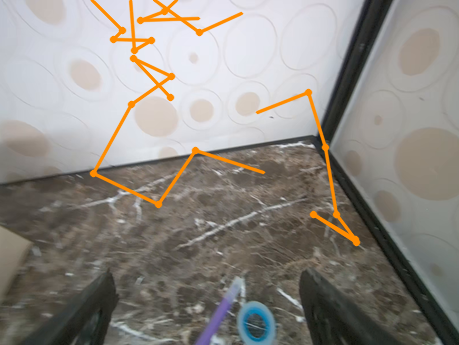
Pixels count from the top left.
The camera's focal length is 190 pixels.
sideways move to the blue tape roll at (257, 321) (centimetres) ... 6.7 to the right
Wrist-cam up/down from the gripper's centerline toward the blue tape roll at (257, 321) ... down
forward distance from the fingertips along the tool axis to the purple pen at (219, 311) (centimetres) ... 10.2
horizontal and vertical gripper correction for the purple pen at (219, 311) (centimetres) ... 1.6 to the right, then 20.4 down
